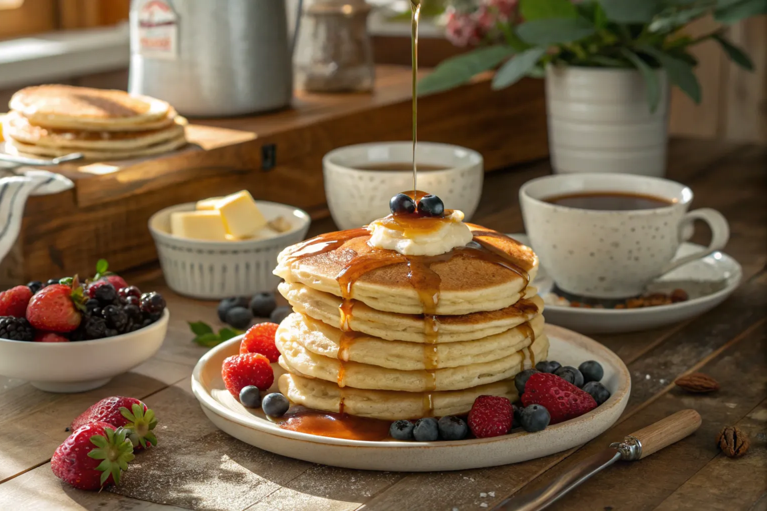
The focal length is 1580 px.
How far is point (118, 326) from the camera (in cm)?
89.7
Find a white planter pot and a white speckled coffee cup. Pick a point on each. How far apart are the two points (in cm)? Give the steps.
White planter pot: pixel (605, 121), depth ≈ 127.6 cm
White speckled coffee cup: pixel (611, 234), depth ≈ 101.6 cm
Gap across the image ≈ 10.4 cm
Depth gap = 127.6 - 101.6 = 26.0 cm
Distance = sqrt(gap across the image^2 + depth gap^2) = sqrt(10.4^2 + 26.0^2) = 28.0 cm
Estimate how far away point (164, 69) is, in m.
1.252
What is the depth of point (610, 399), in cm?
84.9
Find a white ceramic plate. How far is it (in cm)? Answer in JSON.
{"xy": [414, 453], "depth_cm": 80.5}
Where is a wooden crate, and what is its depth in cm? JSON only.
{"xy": [246, 167], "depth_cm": 120.1}
